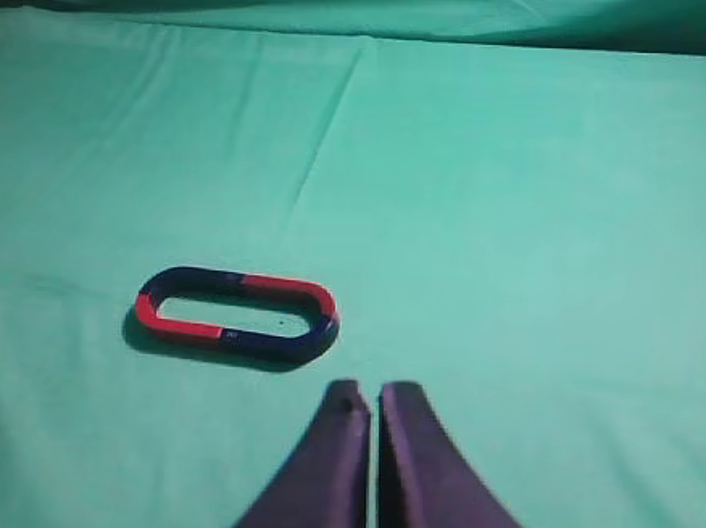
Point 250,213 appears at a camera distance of 68.7 cm.
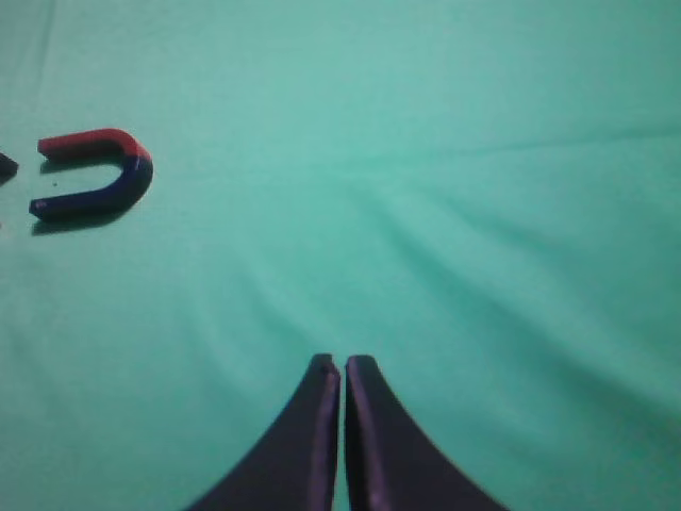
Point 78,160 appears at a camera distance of 41.2 cm.
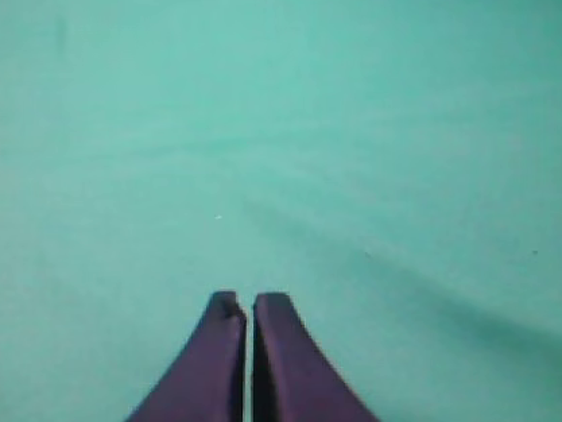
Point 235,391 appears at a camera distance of 9.0 cm.
